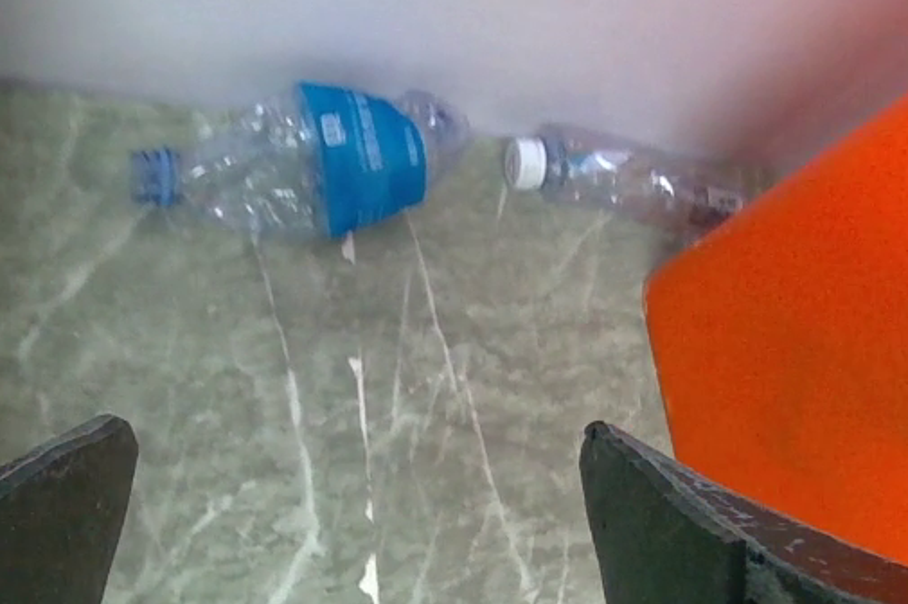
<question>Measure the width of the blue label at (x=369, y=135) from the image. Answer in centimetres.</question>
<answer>6.0 centimetres</answer>
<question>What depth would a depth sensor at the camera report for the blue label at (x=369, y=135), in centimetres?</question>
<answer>45.0 centimetres</answer>
